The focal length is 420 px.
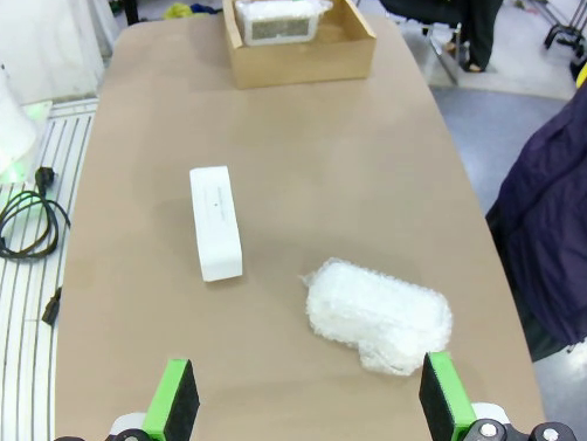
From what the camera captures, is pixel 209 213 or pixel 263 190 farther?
pixel 263 190

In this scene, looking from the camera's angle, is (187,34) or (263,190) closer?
(263,190)

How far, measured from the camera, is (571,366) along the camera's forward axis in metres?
1.361

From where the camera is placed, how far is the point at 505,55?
8.214 ft

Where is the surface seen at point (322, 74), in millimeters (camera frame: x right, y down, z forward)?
(49, -255, 716)

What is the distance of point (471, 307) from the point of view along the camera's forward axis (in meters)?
0.513

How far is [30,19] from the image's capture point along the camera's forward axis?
1461mm

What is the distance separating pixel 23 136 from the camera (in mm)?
756

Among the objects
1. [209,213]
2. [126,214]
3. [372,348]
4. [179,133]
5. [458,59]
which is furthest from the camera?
[458,59]

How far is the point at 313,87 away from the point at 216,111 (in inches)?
6.89

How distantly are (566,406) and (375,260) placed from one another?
1.345 m

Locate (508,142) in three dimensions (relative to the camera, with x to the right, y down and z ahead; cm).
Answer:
(110.7, -42.1, 200.2)

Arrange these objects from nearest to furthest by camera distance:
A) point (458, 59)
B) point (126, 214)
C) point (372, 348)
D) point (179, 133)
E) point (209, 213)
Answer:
point (372, 348) → point (209, 213) → point (126, 214) → point (179, 133) → point (458, 59)

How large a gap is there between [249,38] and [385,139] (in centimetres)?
32.4

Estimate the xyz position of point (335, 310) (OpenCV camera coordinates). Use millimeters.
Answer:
(42, 91, 426)

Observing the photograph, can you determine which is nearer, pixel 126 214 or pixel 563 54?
pixel 126 214

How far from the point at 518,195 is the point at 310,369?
462 millimetres

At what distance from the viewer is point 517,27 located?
109.61 inches

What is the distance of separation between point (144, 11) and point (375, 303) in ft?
8.661

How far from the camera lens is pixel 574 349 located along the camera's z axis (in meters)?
1.402

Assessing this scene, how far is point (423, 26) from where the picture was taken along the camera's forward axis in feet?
8.297

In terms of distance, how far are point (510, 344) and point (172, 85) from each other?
26.35 inches

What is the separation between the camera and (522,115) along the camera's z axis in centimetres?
215.0
